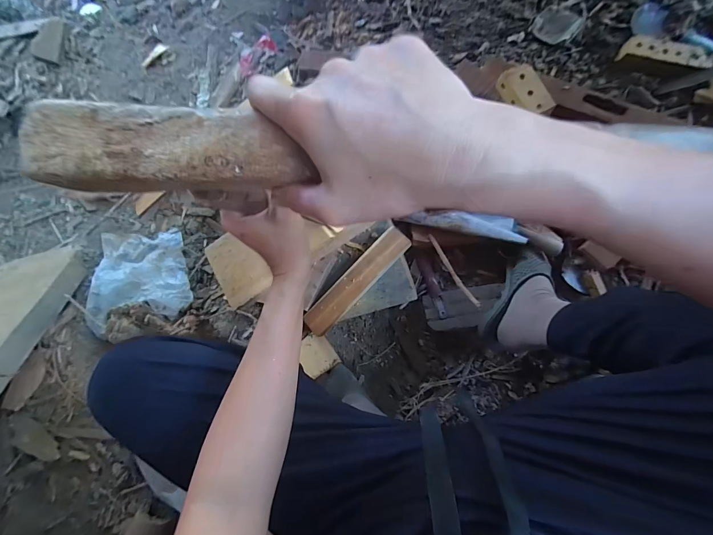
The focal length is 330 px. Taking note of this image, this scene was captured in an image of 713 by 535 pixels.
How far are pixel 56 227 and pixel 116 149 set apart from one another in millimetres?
849

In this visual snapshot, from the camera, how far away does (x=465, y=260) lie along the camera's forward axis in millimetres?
666

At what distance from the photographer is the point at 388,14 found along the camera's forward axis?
0.783m

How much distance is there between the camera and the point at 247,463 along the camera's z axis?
27.5cm

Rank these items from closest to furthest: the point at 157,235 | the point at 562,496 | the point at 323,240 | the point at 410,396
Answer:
1. the point at 562,496
2. the point at 323,240
3. the point at 410,396
4. the point at 157,235

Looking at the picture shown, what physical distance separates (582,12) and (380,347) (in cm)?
81.9

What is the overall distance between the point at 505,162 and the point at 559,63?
30.09 inches

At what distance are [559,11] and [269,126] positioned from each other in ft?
2.745

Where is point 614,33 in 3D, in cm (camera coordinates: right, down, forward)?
(52.3, -47.3, 66.6)

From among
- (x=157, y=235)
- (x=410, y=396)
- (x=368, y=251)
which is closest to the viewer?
(x=368, y=251)

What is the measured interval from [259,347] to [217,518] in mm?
132

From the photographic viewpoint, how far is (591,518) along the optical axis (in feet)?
0.963

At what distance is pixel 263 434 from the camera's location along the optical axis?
291 millimetres

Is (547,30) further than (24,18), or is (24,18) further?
(24,18)

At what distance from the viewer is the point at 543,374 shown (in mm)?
623

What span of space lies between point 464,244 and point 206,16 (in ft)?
2.920

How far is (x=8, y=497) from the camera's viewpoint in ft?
2.280

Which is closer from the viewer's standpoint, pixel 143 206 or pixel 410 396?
pixel 410 396

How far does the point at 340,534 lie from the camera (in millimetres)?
360

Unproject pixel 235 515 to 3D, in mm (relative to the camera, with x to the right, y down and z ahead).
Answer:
(-93, 191, 253)

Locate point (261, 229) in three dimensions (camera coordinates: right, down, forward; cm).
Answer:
(-8.9, -3.6, 30.8)

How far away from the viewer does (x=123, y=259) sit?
73.8 cm
